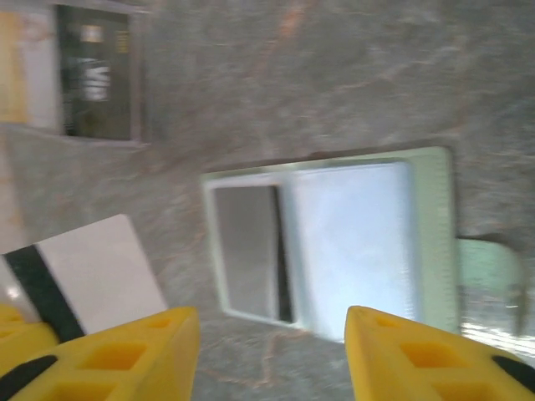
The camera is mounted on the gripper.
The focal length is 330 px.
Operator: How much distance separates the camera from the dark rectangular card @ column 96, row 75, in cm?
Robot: Approx. 25 cm.
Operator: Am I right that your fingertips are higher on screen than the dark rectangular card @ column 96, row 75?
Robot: No.
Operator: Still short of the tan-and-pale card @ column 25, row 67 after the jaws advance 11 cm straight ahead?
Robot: Yes.
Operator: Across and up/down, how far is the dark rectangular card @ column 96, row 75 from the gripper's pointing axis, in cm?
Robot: Left by 13 cm, up by 5 cm.
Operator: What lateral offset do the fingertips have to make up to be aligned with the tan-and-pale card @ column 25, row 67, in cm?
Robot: Left by 19 cm.
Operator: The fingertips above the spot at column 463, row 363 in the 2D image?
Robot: Yes.
